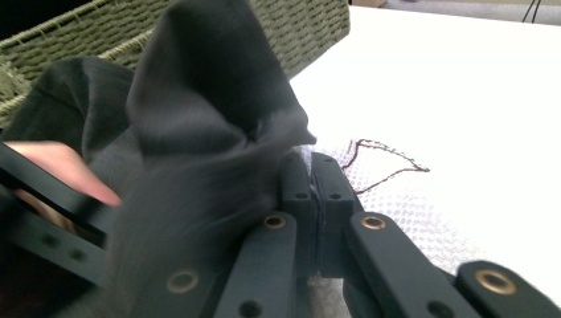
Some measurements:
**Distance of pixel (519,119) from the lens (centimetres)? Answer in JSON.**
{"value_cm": 22.9}

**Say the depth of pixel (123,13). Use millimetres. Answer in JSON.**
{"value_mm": 435}

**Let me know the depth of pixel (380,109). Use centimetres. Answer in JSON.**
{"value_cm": 27.7}

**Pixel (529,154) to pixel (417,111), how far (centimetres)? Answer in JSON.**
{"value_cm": 8.8}

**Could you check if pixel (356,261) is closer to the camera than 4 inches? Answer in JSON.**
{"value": true}

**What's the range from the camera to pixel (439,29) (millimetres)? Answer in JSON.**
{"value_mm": 339}

